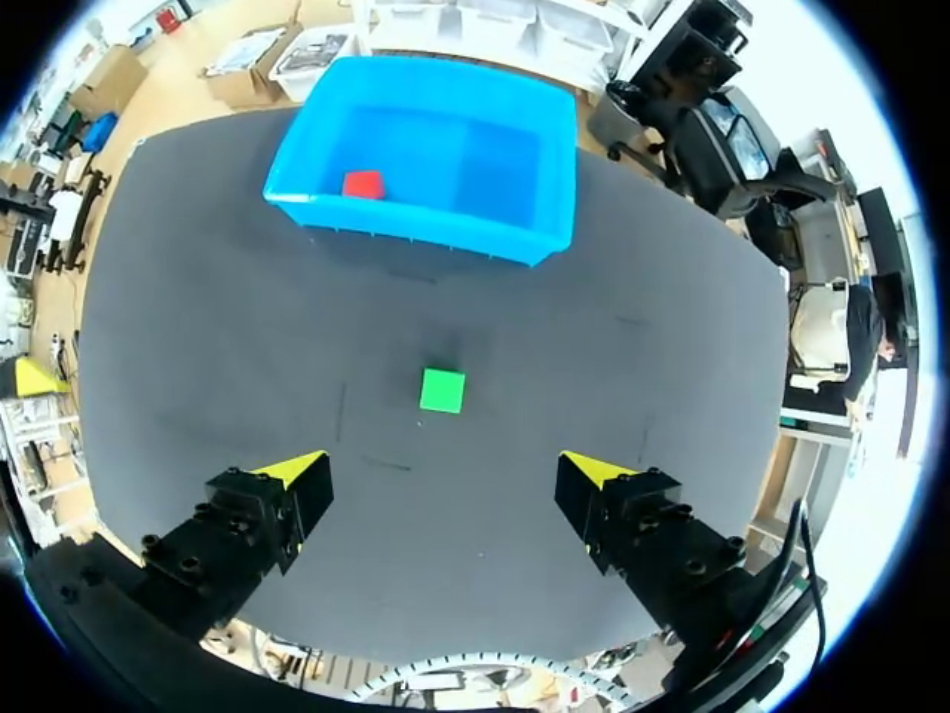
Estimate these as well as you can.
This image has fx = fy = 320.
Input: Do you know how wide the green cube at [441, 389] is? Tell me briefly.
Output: For the green cube at [441, 389], the width is 3.1 cm.
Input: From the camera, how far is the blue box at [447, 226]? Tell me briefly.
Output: The camera is separated from the blue box at [447, 226] by 20.6 cm.
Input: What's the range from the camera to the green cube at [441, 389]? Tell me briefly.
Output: The z-distance from the camera to the green cube at [441, 389] is 22.6 cm.
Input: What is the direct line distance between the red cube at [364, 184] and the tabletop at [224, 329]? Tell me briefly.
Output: Between the red cube at [364, 184] and the tabletop at [224, 329], the distance is 18.3 cm.
